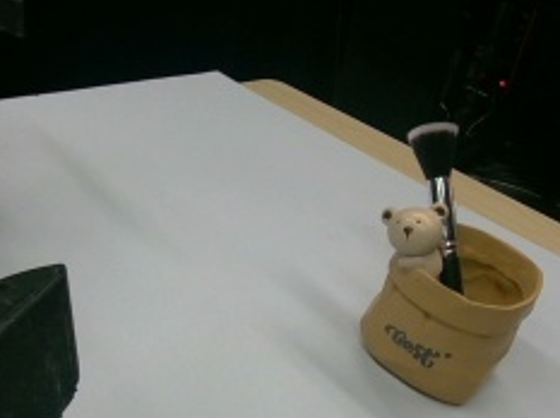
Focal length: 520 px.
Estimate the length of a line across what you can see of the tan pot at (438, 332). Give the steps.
Actual span: about 9.8 cm
Opposite edges: (406, 383), (490, 235)
Span in pixels = sqrt((490 - 406)^2 + (383 - 235)^2) = 170 px
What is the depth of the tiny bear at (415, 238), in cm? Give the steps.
Actual span: about 3.1 cm
Opposite edges: (415, 207), (415, 267)
Span in pixels = 267 - 207 = 60 px
Depth = focal length * actual span / span in pixels = 520 * 3.1 / 60 = 26.9 cm
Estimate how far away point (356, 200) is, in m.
0.472
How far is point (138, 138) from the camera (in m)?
0.523
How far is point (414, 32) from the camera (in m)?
1.603
